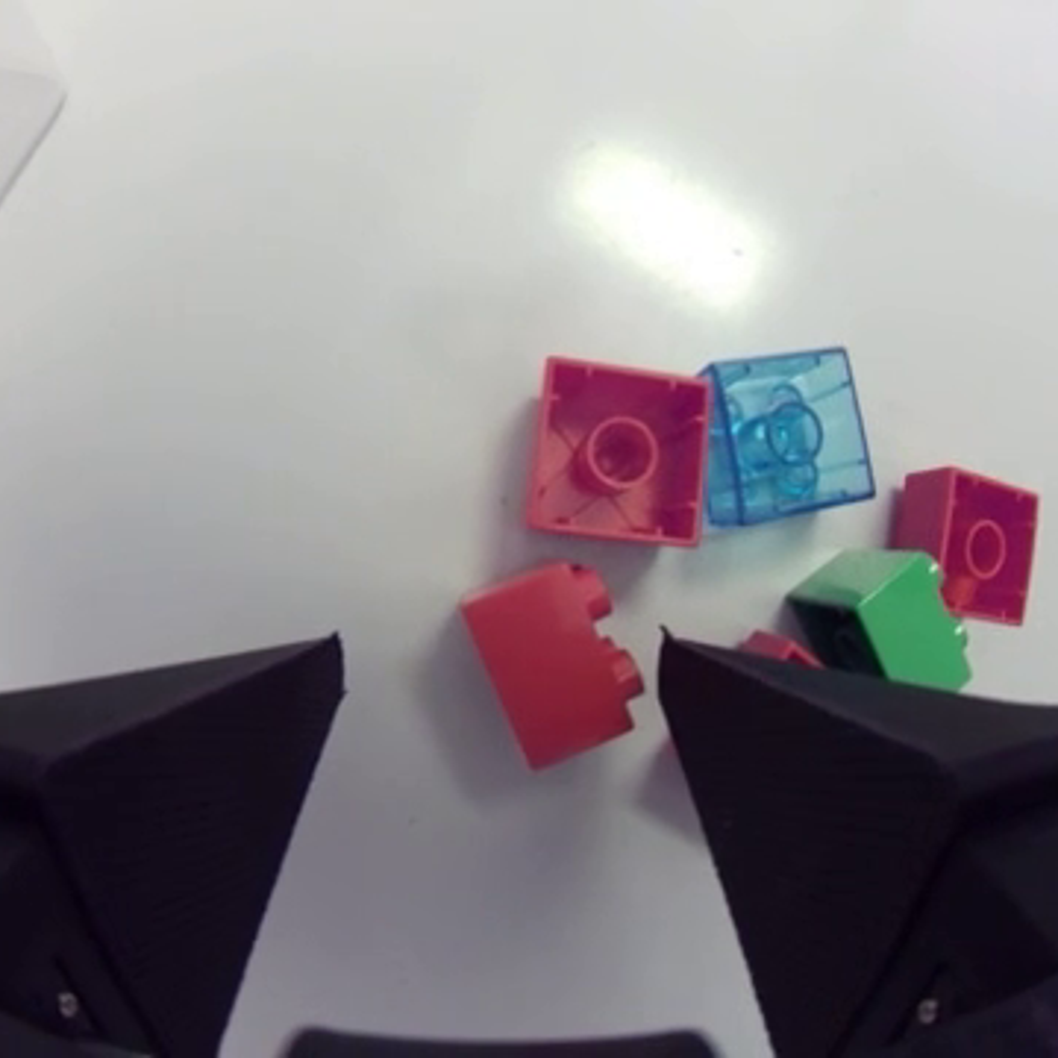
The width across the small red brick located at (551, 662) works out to 2.1 cm.
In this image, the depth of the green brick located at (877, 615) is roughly 10.9 cm.
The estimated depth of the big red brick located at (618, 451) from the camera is 12.5 cm.
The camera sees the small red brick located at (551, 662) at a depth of 10.7 cm.
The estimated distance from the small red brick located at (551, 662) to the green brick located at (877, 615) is 6.3 cm.
